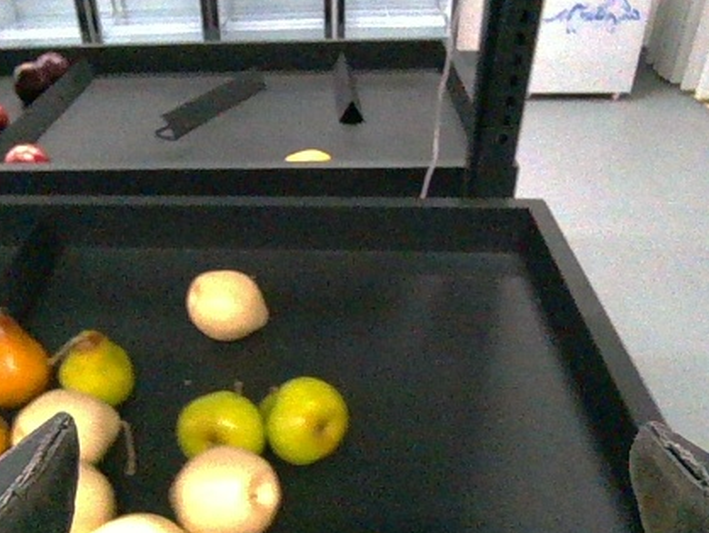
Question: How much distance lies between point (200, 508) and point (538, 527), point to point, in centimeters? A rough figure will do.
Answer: Roughly 28 cm in a straight line.

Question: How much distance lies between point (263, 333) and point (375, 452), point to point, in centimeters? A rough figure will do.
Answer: Roughly 22 cm in a straight line.

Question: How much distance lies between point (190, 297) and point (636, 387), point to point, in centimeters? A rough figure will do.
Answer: Roughly 47 cm in a straight line.

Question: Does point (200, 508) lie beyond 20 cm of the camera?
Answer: yes

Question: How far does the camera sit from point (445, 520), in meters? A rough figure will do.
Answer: Its depth is about 0.57 m.

